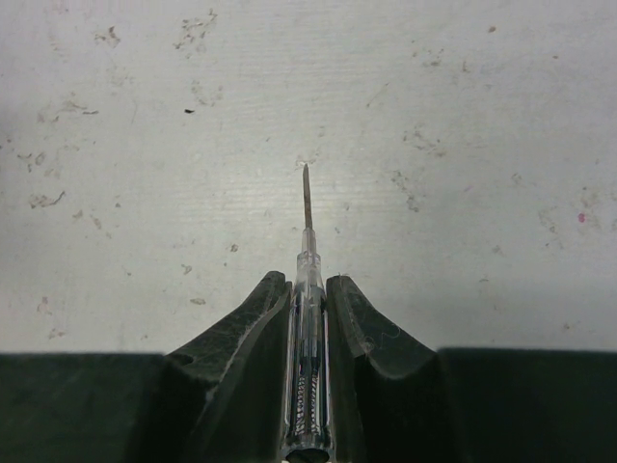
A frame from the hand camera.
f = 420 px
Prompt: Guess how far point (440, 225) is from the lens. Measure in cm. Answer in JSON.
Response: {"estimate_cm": 26.4}

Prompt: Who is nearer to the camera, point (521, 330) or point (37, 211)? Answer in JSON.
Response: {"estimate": "point (521, 330)"}

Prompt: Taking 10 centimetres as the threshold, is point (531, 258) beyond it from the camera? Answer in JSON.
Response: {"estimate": true}

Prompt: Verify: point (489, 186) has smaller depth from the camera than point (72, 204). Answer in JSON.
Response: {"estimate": true}

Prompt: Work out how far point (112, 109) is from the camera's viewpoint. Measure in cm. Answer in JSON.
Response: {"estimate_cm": 31.0}

